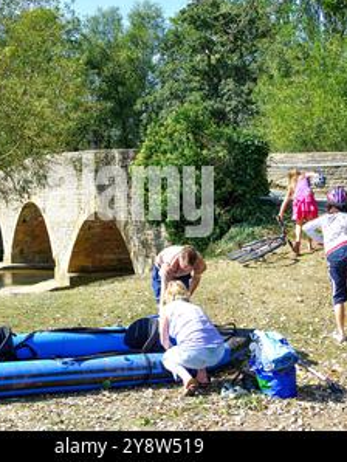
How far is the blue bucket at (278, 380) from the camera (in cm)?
657.4
